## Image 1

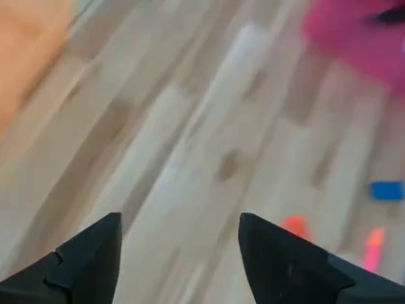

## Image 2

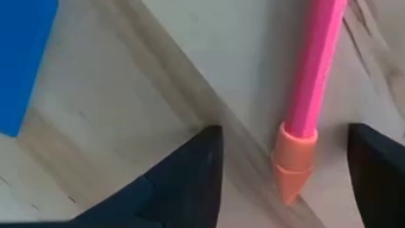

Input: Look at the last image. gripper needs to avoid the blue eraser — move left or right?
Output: right
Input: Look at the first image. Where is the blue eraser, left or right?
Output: right
